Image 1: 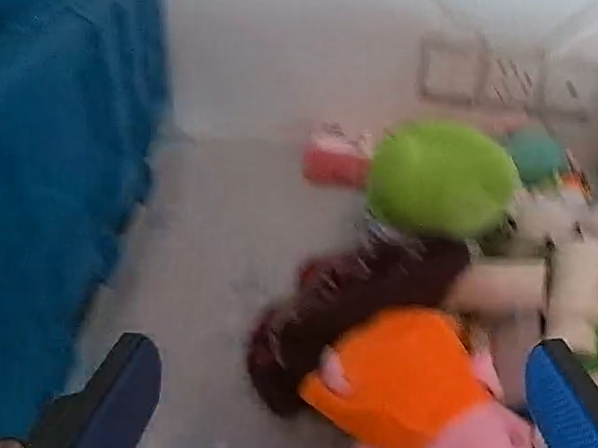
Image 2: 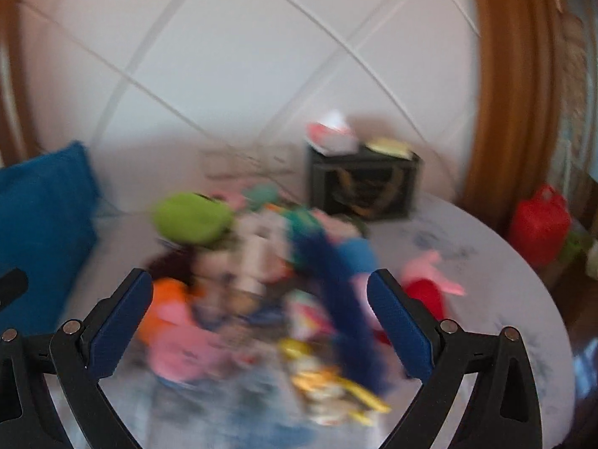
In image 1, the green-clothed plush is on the right.
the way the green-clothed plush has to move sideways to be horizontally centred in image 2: right.
